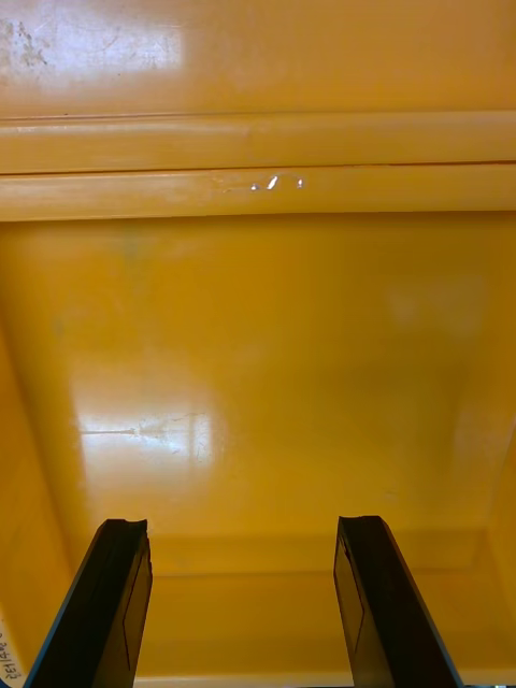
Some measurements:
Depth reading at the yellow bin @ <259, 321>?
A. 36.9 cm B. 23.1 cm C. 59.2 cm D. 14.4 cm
B
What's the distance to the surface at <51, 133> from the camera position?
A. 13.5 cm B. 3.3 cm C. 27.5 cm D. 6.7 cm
A
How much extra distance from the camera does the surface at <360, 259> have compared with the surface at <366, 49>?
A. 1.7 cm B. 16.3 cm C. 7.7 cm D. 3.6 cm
D
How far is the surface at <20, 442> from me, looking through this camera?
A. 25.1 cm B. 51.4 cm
A
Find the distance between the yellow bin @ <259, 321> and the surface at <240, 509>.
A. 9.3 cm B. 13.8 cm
B
